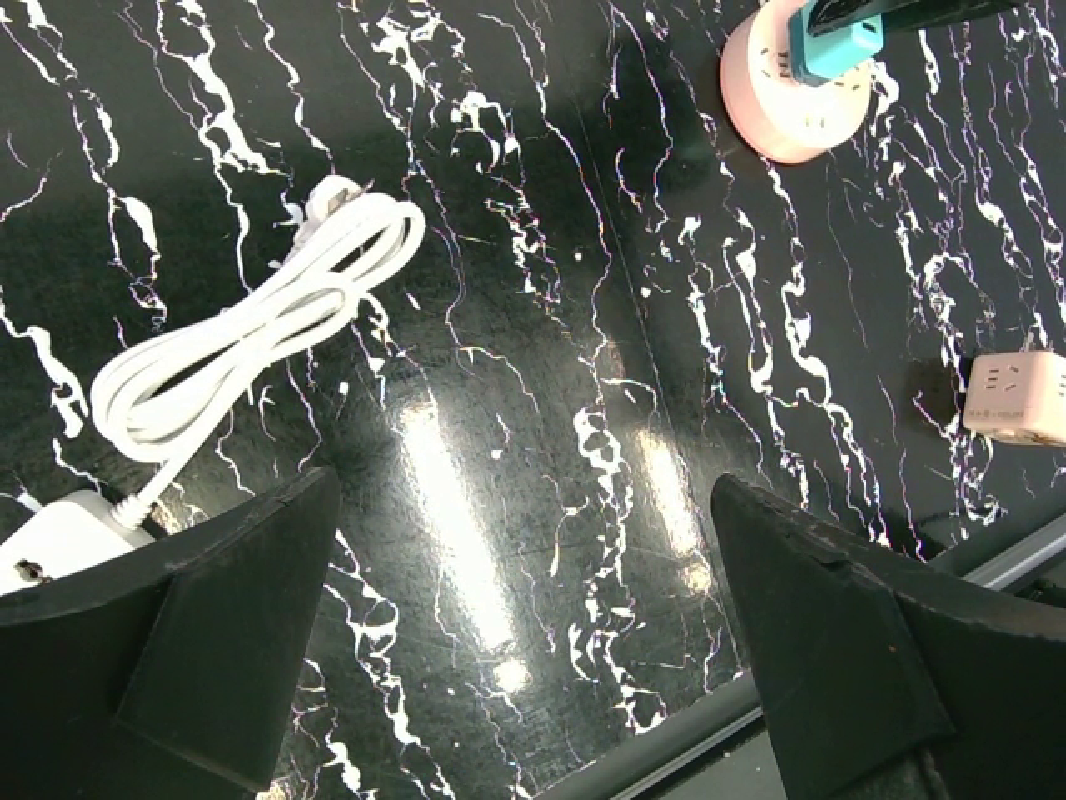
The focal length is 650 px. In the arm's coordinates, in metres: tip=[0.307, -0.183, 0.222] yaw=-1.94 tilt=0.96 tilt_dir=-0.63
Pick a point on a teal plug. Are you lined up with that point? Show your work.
Teal plug: pixel (820, 59)
Where the gripper would land, going straight down: (389, 458)
Gap right in the image ≈ 0.226 m
Gap up in the image ≈ 0.231 m
Image right, in the arm's axes = (cos(yaw), sin(yaw)) = (cos(-1.94), sin(-1.94)) = (-0.361, -0.933)
Image up, in the arm's axes = (-sin(yaw), cos(yaw)) = (0.933, -0.361)
Move = gap right * image right + gap up * image up = 0.226 * (-0.361, -0.933) + 0.231 * (0.933, -0.361) = (0.134, -0.294) m
Goal = tip + move = (0.307, -0.183) + (0.134, -0.294) = (0.441, -0.477) m
Distance to move = sqrt(0.134^2 + (-0.294)^2) = 0.323 m
Lined up (within 0.02 m)? 0.323 >= 0.02, so no
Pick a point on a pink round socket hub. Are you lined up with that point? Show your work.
Pink round socket hub: pixel (793, 120)
Where the gripper would land, going straight down: (389, 458)
Gap right in the image ≈ 0.239 m
Gap up in the image ≈ 0.214 m
Image right, in the arm's axes = (cos(yaw), sin(yaw)) = (cos(-1.94), sin(-1.94)) = (-0.361, -0.933)
Image up, in the arm's axes = (-sin(yaw), cos(yaw)) = (0.933, -0.361)
Move = gap right * image right + gap up * image up = 0.239 * (-0.361, -0.933) + 0.214 * (0.933, -0.361) = (0.113, -0.300) m
Goal = tip + move = (0.307, -0.183) + (0.113, -0.300) = (0.420, -0.483) m
Distance to move = sqrt(0.113^2 + (-0.300)^2) = 0.321 m
Lined up (within 0.02 m)? 0.321 >= 0.02, so no
